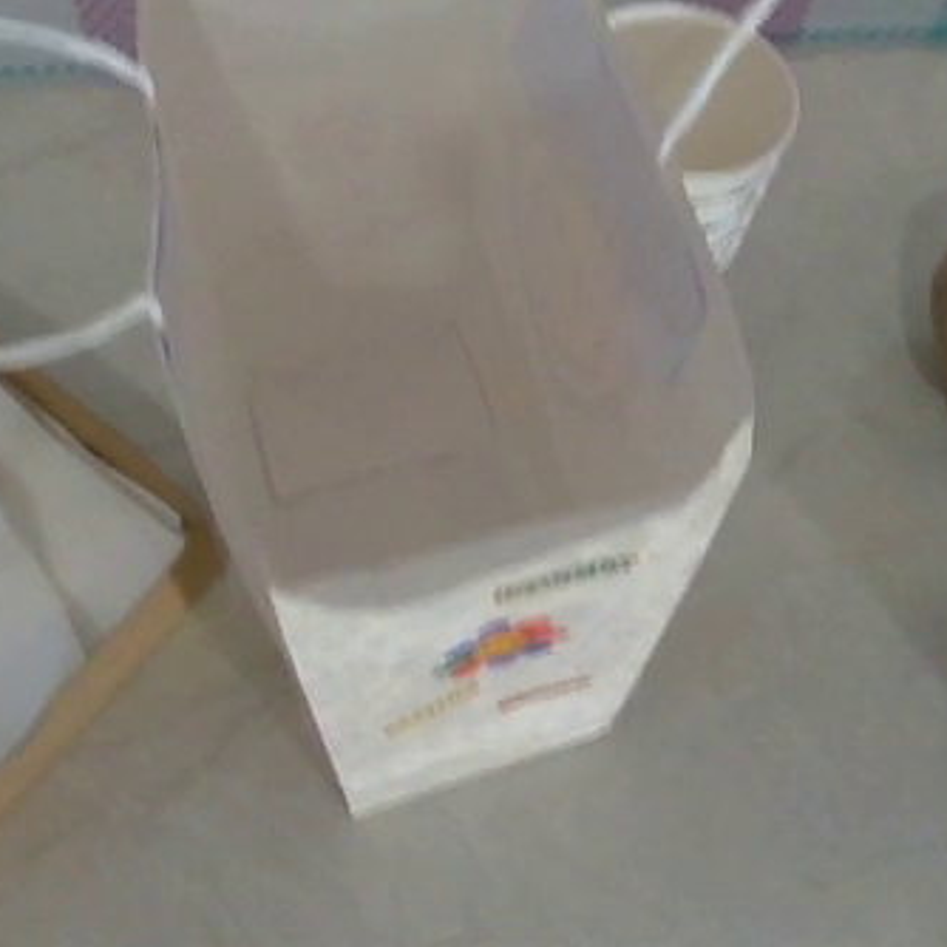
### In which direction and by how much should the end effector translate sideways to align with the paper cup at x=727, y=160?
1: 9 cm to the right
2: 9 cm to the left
1

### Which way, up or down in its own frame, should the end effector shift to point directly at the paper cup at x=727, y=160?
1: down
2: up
1

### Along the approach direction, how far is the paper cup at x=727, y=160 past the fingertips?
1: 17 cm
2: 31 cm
2

